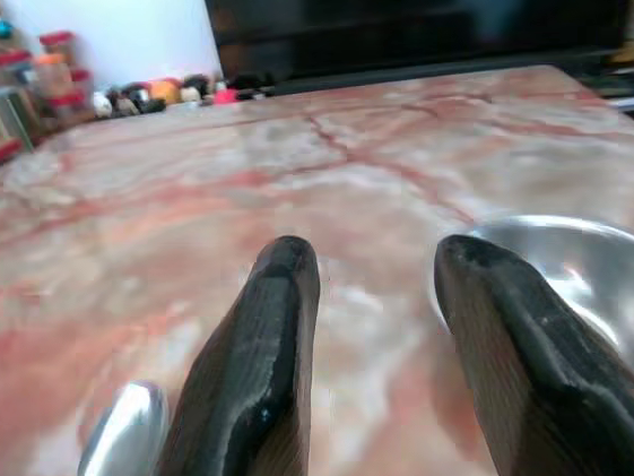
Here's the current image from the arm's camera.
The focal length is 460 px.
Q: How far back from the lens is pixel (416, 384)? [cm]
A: It's 23.2 centimetres away.
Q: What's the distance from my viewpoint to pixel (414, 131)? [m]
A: Around 0.545 metres.
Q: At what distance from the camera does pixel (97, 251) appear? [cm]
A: About 41.7 centimetres.
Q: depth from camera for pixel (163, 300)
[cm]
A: It's roughly 33.3 centimetres from the lens.
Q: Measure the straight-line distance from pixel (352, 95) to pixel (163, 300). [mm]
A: Close to 542 millimetres.
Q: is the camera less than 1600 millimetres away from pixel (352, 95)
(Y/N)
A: Y
